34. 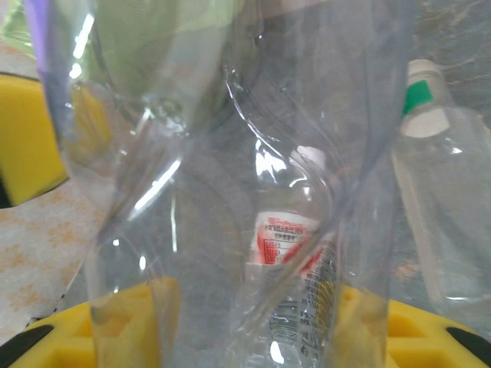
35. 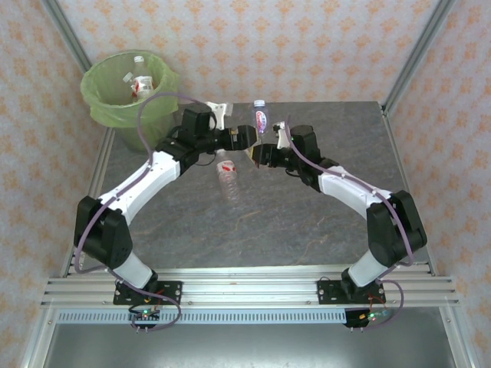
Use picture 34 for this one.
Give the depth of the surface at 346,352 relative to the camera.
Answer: 6.2 cm
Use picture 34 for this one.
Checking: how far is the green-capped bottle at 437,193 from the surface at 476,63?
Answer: 15.5 cm
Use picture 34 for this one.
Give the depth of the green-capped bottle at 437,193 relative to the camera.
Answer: 19.8 cm
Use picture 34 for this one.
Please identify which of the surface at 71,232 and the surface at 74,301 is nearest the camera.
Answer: the surface at 74,301
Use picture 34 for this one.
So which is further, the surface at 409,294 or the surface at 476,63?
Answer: the surface at 476,63
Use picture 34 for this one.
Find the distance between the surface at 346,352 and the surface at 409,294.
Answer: 19.6 cm
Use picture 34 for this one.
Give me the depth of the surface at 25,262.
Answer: 59.6 cm
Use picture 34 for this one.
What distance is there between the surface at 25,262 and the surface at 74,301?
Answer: 14.8 cm
